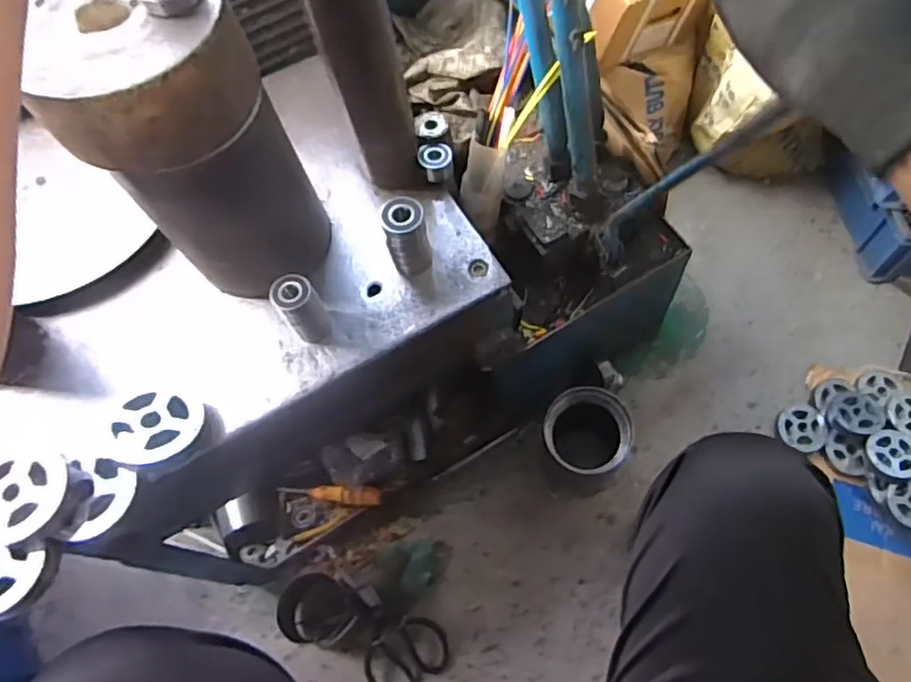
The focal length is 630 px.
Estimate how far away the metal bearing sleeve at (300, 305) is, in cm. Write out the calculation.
Edges: (280, 277), (326, 343)
Real span ≈ 7.1 cm
Apparent span = √((326 − 280)² + (343 − 277)²) = 80 px
Depth = focal length × real span ÷ apparent span = 630 × 7.1 ÷ 80 = 55.9 cm
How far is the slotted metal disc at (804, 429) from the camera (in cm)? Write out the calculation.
Edges: (775, 430), (828, 430)
Real span ≈ 8.4 cm
Apparent span = 828 − 775 = 53 px
Depth = focal length × real span ÷ apparent span = 630 × 8.4 ÷ 53 = 99.8 cm
